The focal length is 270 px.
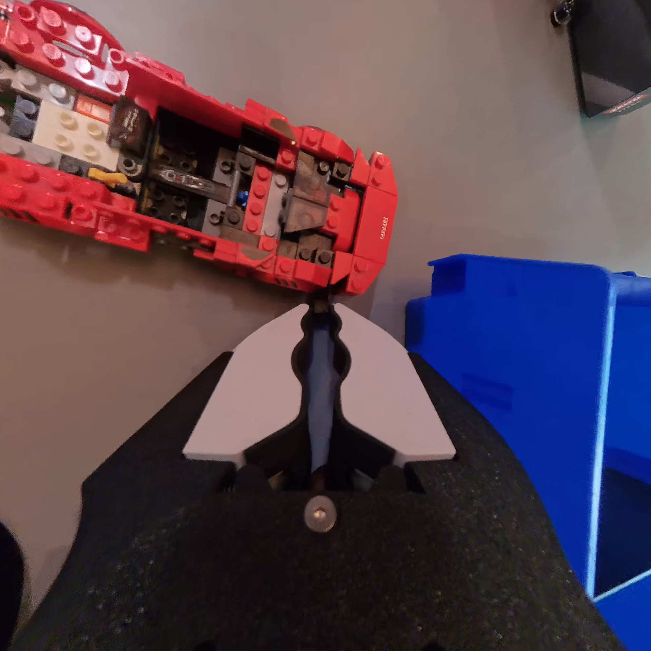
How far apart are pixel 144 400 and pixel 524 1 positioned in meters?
0.350

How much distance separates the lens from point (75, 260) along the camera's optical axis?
0.112 metres

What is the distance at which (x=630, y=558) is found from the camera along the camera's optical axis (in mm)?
139

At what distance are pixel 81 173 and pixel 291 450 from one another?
122mm

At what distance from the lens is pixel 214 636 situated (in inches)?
1.47

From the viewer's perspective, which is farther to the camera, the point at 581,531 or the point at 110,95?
the point at 110,95

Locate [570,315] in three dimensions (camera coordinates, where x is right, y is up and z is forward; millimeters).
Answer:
(71, 3, 79)

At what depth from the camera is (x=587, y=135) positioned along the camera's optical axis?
0.739 ft

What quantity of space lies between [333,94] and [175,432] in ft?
0.576

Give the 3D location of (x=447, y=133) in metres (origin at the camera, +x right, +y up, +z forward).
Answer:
(0.078, 0.123, 0.175)

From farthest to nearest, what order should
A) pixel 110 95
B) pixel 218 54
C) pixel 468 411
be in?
pixel 218 54 → pixel 110 95 → pixel 468 411

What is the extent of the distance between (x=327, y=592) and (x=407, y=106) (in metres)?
0.216

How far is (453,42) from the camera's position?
0.568 ft

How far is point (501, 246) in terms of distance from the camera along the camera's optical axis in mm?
197

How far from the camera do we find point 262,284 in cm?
13.9

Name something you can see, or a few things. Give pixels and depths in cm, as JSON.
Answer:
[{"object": "blue plastic bin", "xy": [528, 370], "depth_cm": 9.1}]

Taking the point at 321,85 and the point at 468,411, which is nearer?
the point at 468,411

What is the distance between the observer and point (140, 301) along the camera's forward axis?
120mm
